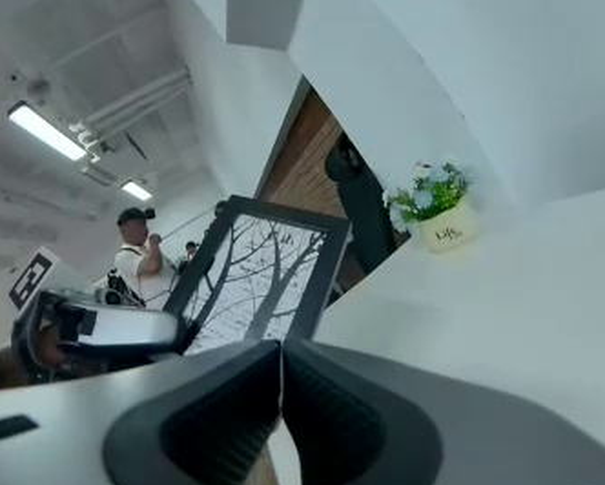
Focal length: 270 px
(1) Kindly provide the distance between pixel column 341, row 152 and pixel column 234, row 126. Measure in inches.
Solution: 56.5 in
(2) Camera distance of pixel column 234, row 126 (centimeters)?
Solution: 206.6 cm
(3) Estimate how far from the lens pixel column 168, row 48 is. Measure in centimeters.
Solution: 207.5 cm
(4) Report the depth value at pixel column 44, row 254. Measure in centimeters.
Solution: 19.6 cm
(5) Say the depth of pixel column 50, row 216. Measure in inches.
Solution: 145.7 in
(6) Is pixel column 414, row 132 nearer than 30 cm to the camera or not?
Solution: nope
